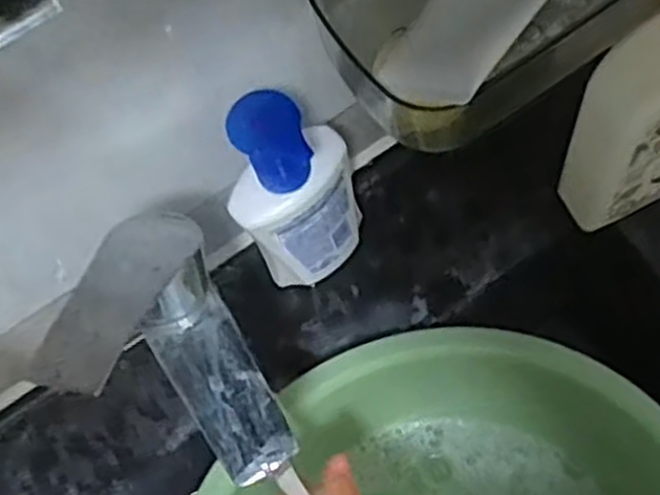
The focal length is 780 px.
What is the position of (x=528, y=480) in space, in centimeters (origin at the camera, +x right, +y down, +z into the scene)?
(14.6, 17.1, 54.4)

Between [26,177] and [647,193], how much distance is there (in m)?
0.368

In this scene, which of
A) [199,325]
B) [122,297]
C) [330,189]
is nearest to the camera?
[122,297]

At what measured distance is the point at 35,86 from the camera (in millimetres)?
360

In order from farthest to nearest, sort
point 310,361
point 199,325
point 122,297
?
point 310,361
point 199,325
point 122,297

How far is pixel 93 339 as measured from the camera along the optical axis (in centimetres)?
33.7

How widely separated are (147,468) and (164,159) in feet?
0.664

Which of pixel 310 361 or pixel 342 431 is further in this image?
pixel 342 431

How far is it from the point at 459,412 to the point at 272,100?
287 mm

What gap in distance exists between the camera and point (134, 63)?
0.383 m

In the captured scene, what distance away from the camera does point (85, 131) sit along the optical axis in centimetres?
40.1

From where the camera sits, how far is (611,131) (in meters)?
0.432

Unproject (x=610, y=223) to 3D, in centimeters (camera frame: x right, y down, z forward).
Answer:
(18.9, -1.6, 51.4)

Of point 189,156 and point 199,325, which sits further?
point 189,156

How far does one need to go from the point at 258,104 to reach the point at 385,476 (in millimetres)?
297

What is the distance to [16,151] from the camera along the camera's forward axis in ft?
1.264

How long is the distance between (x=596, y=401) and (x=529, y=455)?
9.3 cm

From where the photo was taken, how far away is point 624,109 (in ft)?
1.366

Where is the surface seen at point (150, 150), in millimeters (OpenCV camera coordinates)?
(-93, -49, 441)

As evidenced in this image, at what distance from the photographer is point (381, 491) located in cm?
56.1

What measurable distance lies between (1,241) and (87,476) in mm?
173

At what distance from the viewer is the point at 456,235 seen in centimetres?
54.8

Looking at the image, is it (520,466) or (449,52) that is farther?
(520,466)
